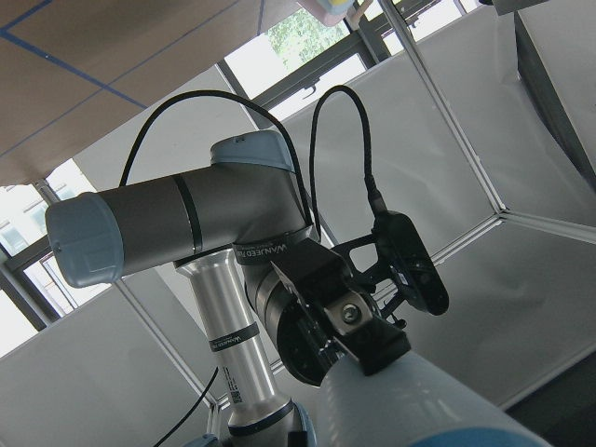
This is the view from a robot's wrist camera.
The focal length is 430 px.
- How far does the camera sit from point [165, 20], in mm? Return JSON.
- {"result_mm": 764}
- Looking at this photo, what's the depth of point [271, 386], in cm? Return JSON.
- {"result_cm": 69.8}
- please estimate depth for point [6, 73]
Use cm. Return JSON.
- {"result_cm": 59.4}
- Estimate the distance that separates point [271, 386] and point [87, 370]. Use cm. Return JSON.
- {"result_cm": 239.9}
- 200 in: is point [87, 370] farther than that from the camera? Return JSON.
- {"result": false}
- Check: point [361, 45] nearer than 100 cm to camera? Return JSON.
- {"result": false}
